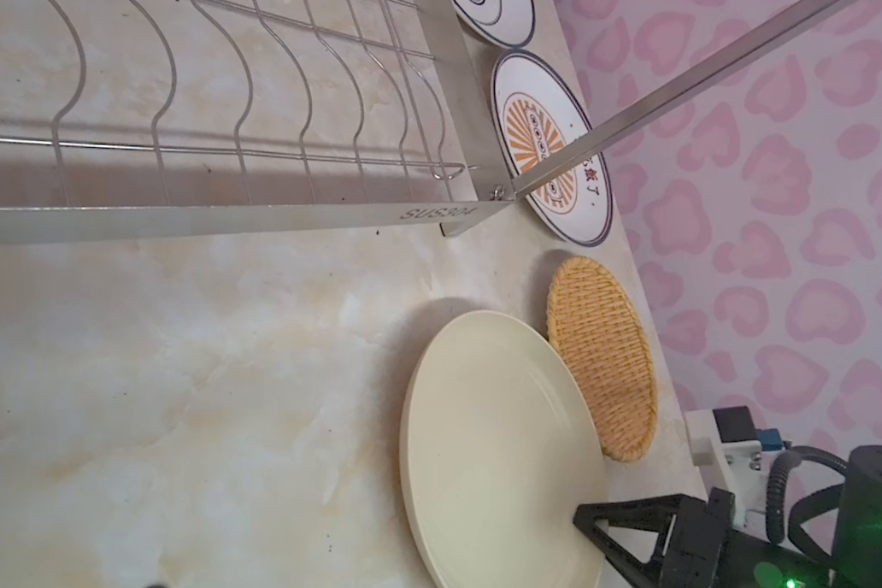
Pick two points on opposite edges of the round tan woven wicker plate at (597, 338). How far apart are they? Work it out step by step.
Physical span ≈ 17.8 cm
Edges: (563, 265), (651, 445)
Apparent span = √((651 - 563)² + (445 - 265)²) = 200 px
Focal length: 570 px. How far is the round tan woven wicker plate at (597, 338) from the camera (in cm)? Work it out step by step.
Distance from the camera = focal length · physical span / apparent span = 570 · 17.8 / 200 = 50.7 cm
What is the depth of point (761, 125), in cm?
65.7
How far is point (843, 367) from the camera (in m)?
0.62
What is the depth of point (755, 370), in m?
0.67
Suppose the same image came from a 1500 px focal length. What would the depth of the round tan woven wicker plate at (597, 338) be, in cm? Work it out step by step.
Distance from the camera = focal length · physical span / apparent span = 1500 · 17.8 / 200 = 133.5 cm
